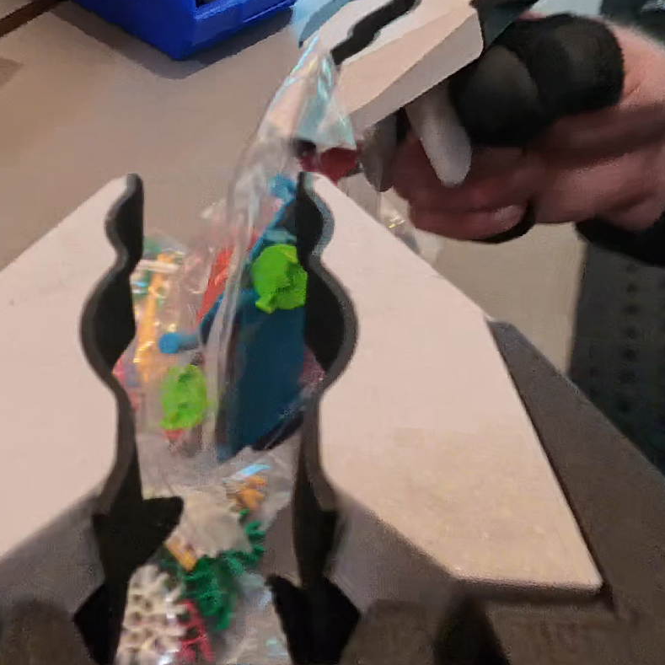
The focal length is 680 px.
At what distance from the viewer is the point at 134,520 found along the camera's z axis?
27.9 cm

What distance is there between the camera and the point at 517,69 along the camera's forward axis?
20.9cm

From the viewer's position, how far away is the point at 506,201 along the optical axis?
28.1cm

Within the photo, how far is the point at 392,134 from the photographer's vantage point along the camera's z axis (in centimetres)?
24.7

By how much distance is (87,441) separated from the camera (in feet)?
0.244

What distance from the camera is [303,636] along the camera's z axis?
0.303 m

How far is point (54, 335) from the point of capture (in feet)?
0.283

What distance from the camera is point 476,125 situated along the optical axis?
0.220m
